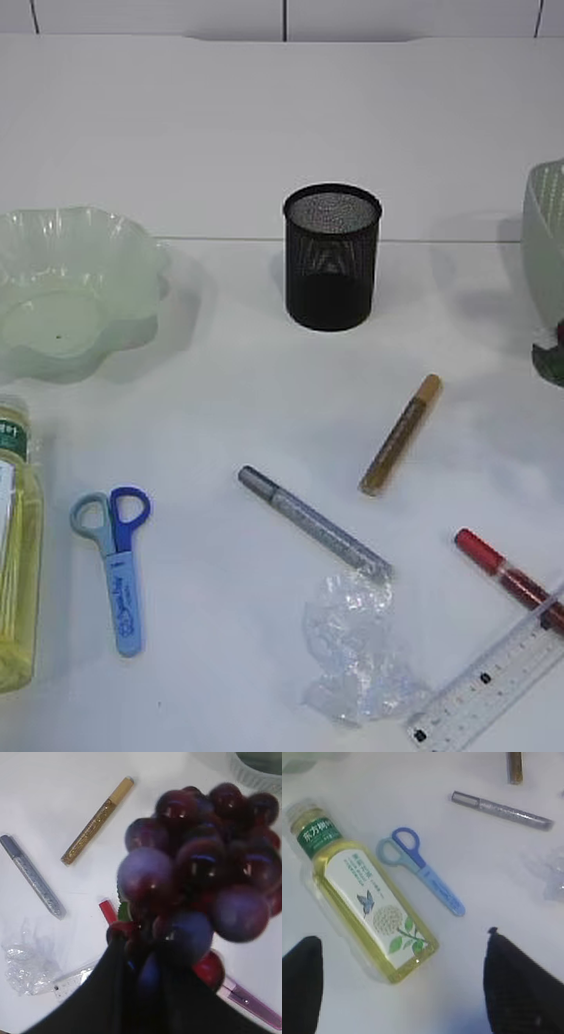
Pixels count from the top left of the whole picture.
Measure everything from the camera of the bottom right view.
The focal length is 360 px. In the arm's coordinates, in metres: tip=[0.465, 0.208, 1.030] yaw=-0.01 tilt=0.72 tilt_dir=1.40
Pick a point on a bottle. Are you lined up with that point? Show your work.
Bottle: pixel (361, 901)
Where the gripper would land, going straight down: (364, 983)
Offset right in the picture ≈ -0.009 m
Offset up in the picture ≈ 0.070 m
Picture right, in the arm's axes = (cos(yaw), sin(yaw)) = (cos(-0.01), sin(-0.01)) = (1.000, -0.010)
Picture up, in the arm's axes = (-sin(yaw), cos(yaw)) = (0.010, 1.000)
Move = offset right × picture right + offset up × picture up = -0.009 × (1.000, -0.010) + 0.070 × (0.010, 1.000) = (-0.008, 0.070) m
New position = tip + move = (0.465, 0.208) + (-0.008, 0.070) = (0.457, 0.278) m
Length of the move = √((-0.008)² + 0.070²) = 0.070 m
Lined up (within 0.02 m)? 0.070 ≥ 0.02, so no
